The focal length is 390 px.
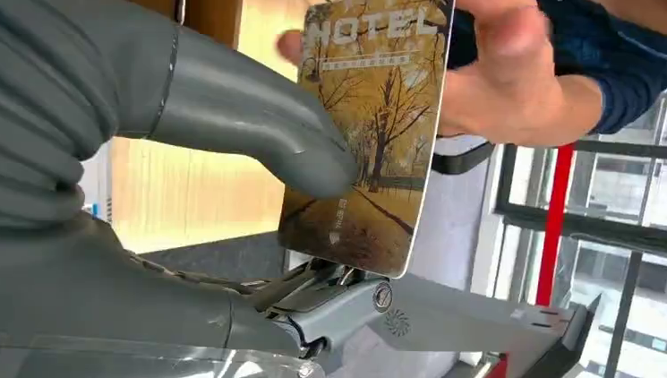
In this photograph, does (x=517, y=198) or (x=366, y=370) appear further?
(x=517, y=198)

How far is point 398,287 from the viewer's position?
1.318m

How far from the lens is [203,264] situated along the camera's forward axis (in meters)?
1.264

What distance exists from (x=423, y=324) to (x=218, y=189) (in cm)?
102.0

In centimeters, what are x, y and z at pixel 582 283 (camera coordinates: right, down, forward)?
(215.2, 81.7, 321.6)

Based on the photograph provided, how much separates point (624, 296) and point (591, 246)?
0.444 m

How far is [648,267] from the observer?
2919 mm

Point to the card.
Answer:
(375,129)

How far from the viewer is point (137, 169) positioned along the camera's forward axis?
0.319 metres

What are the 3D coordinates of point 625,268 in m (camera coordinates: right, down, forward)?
(2.370, 0.644, 3.001)

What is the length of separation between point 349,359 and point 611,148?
2578 millimetres

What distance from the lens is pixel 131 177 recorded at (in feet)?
1.036

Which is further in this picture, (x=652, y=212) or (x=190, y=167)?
(x=652, y=212)

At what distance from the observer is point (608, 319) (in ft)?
10.128

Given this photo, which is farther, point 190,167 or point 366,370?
point 366,370

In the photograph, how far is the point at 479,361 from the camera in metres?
3.484

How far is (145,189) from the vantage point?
0.326 metres

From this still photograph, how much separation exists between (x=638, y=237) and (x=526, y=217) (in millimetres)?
853
